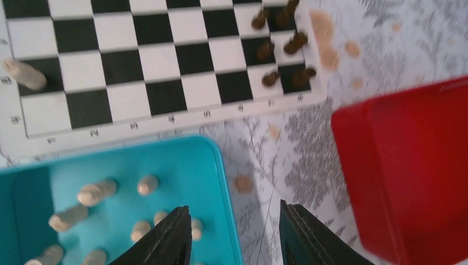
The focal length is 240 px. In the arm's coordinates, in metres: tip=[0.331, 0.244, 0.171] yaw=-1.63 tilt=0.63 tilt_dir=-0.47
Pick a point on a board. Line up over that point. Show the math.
Board: pixel (148, 63)
Going straight down, the gripper lands at: (200, 186)
Offset right in the image ~ -0.055 m
Offset up in the image ~ 0.127 m
Image right, in the arm's axes = (cos(yaw), sin(yaw)) = (cos(-1.63), sin(-1.63)) = (-0.059, -0.998)
Image up, in the arm's axes = (-sin(yaw), cos(yaw)) = (0.998, -0.059)
Move = offset right * image right + offset up * image up = -0.055 * (-0.059, -0.998) + 0.127 * (0.998, -0.059) = (0.130, 0.047) m
Goal = tip + move = (0.331, 0.244) + (0.130, 0.047) = (0.461, 0.291) m
Length of the move = sqrt(0.130**2 + 0.047**2) = 0.138 m
Lined up already (within 0.02 m)? 0.138 >= 0.02, so no
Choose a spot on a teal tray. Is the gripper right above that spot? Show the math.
Teal tray: pixel (41, 186)
Going straight down, the gripper lands at: (200, 186)
Offset right in the image ~ -0.144 m
Offset up in the image ~ 0.003 m
Image right, in the arm's axes = (cos(yaw), sin(yaw)) = (cos(-1.63), sin(-1.63)) = (-0.059, -0.998)
Image up, in the arm's axes = (-sin(yaw), cos(yaw)) = (0.998, -0.059)
Move = offset right * image right + offset up * image up = -0.144 * (-0.059, -0.998) + 0.003 * (0.998, -0.059) = (0.011, 0.144) m
Goal = tip + move = (0.331, 0.244) + (0.011, 0.144) = (0.342, 0.388) m
Length of the move = sqrt(0.011**2 + 0.144**2) = 0.144 m
Lined up (within 0.02 m)? 0.144 >= 0.02, so no
